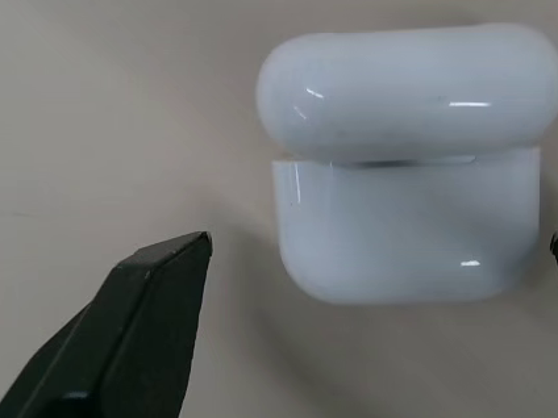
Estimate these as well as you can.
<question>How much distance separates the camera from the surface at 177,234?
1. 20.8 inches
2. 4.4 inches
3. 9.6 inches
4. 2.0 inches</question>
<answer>2</answer>
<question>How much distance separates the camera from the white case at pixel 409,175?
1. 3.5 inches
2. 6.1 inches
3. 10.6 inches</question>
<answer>1</answer>
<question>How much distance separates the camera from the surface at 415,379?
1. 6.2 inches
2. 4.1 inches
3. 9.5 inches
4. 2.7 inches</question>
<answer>2</answer>
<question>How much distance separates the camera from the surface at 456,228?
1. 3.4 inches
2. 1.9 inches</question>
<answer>1</answer>
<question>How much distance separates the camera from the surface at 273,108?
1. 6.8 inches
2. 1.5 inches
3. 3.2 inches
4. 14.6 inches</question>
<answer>3</answer>
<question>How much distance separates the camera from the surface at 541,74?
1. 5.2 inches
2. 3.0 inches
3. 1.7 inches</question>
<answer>2</answer>
